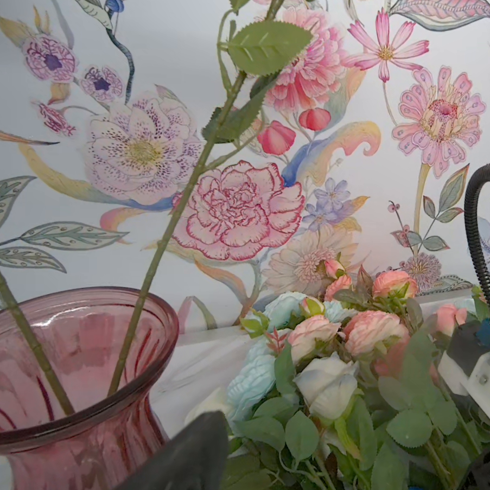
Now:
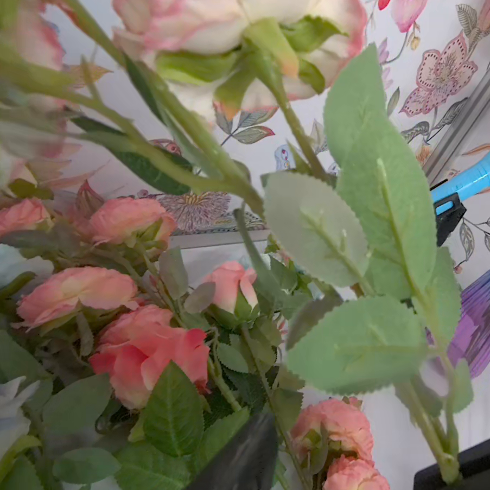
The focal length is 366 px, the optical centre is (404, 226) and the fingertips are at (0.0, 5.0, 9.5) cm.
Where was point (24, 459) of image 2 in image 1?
[359, 397]
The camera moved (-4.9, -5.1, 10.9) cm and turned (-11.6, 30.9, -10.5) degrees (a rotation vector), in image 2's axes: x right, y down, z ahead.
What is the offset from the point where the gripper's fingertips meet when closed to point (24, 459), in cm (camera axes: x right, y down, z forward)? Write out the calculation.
Same point in image 1: (359, 397)
Lens distortion: small
Without the rotation = (359, 397) rotated by (11.6, -30.9, 10.5) degrees = (100, 312)
Parallax in y = 312 - 459 = -147 px
Pixels from centre = 312 - 226 = 86 px
Depth = (focal length × move down - pixels from centre × move ahead) / parallax = (366 × (-5.1) - 86 × 10.9) / (-147) = (-1866.6 - 937.4) / (-147) = -2804 / (-147) = 19.1 cm
Right of the camera ≈ -19.9 cm
Down from the camera ≈ 11.4 cm
Offset = (right, down, depth) - fingertips = (-19.9, 11.4, 19.1) - (0.0, 5.0, 9.5) = (-19.9, 6.4, 9.6) cm
Would closing now pinch that exact spot? no
